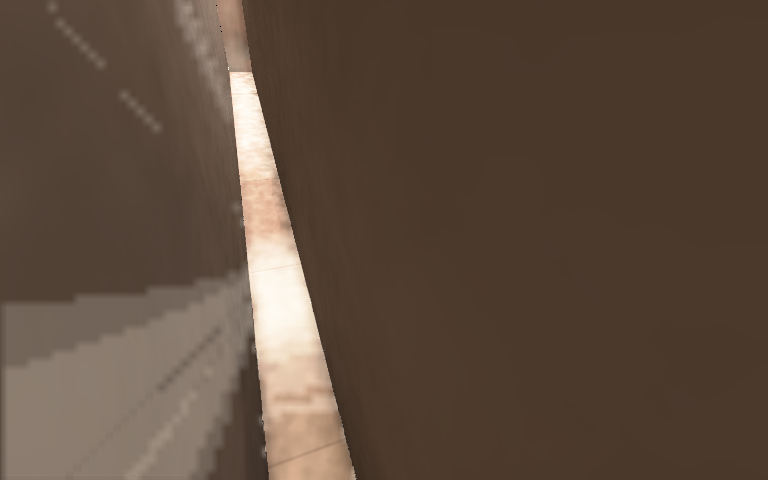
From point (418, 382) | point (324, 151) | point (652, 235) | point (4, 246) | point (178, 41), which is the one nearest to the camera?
point (652, 235)

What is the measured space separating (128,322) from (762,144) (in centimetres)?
26.4

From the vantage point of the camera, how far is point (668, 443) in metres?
0.094

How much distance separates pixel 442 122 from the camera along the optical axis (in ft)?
0.578

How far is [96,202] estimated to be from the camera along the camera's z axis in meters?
0.175

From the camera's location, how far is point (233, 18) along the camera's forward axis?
8.179 ft

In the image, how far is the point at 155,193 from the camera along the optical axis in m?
0.276

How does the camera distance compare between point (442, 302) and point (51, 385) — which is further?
point (442, 302)

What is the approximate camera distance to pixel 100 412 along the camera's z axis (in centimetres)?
14.7

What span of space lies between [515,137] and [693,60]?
58 mm

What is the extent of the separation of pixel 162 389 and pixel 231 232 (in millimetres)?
645

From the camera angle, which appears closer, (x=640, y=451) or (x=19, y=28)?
(x=640, y=451)

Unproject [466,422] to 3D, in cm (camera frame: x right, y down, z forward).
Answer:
(5.2, 11.4, 20.5)

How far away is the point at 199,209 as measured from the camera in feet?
1.493

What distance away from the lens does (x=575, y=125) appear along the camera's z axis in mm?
105

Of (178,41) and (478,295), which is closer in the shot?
(478,295)

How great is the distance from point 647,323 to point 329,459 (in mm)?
829

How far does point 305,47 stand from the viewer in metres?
0.490

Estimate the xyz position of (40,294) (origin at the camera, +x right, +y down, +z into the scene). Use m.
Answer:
(-0.128, 0.020, 0.122)

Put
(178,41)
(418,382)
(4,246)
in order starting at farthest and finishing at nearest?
(178,41)
(418,382)
(4,246)

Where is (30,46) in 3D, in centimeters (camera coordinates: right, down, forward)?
(-15.3, -8.4, 14.2)

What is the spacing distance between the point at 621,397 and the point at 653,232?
55 mm

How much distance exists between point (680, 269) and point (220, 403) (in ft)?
1.445
